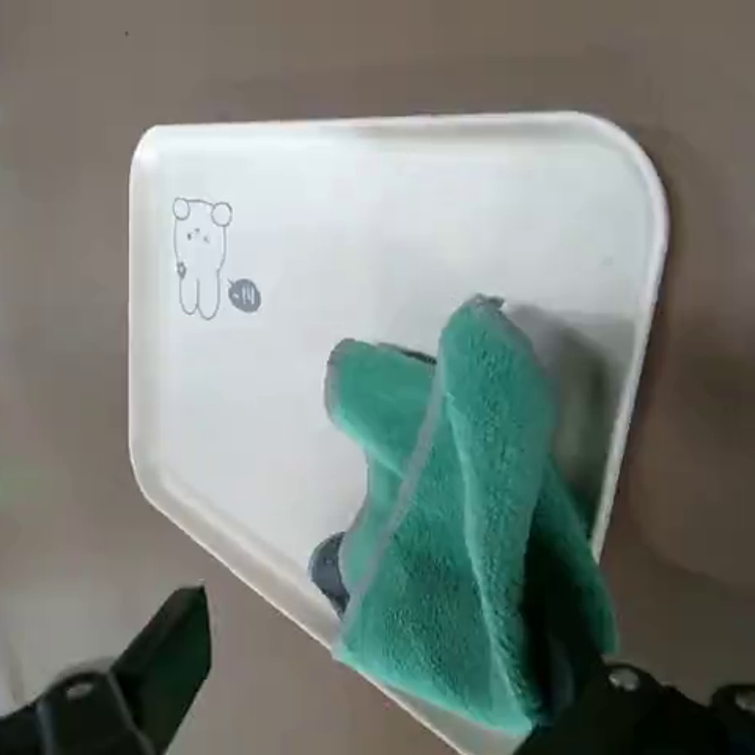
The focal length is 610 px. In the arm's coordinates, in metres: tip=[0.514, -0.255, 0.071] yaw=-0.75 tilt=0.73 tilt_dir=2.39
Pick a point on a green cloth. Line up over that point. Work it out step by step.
Green cloth: at (466, 491)
Spot straight below the gripper: (426, 567)
Gap right in the picture ≈ 0.025 m
Gap up in the picture ≈ 0.030 m
Picture right, in the arm's axes = (cos(yaw), sin(yaw)) = (cos(-0.75), sin(-0.75)) = (0.732, -0.682)
Picture up, in the arm's axes = (-sin(yaw), cos(yaw)) = (0.682, 0.732)
Move = gap right · picture right + gap up · picture up = 0.025 · (0.732, -0.682) + 0.030 · (0.682, 0.732) = (0.039, 0.005) m
Target = tip + move = (0.514, -0.255) + (0.039, 0.005) = (0.553, -0.250) m
Length of the move = √(0.039² + 0.005²) = 0.039 m
Lined up before the move (within 0.02 m)? 0.039 ≥ 0.02, so no
